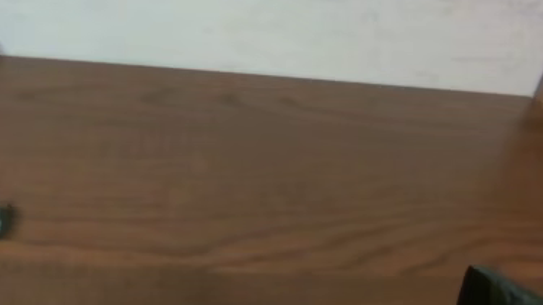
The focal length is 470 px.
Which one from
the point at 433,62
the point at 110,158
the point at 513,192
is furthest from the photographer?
the point at 433,62

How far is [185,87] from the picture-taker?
1.764 feet

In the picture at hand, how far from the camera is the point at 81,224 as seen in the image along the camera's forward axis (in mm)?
326

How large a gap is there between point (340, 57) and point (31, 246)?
17.39 inches

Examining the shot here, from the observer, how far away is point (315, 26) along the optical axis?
586 millimetres

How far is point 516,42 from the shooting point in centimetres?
64.7

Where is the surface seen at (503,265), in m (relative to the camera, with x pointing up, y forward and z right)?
(-0.084, 0.376, 0.173)

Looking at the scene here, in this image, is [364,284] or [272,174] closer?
[364,284]

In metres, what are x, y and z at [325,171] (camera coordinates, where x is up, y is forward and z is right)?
(-0.017, 0.442, 0.048)

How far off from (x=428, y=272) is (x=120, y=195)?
23.6 cm

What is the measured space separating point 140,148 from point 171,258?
0.138 m

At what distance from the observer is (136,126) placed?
449 millimetres

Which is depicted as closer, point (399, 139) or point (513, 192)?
point (513, 192)

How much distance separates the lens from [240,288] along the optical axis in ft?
1.002

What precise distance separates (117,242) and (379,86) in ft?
1.405

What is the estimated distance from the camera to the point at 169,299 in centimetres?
28.7

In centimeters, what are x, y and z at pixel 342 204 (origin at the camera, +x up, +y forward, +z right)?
(-4.3, 40.3, 5.8)

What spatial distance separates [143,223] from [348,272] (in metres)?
0.150

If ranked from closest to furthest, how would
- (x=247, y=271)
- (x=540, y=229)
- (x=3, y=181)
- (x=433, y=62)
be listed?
(x=247, y=271) → (x=3, y=181) → (x=540, y=229) → (x=433, y=62)

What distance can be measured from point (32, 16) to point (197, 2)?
19.5 cm

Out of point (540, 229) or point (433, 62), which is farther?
point (433, 62)

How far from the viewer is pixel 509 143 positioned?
55.5 cm

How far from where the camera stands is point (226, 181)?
401 millimetres
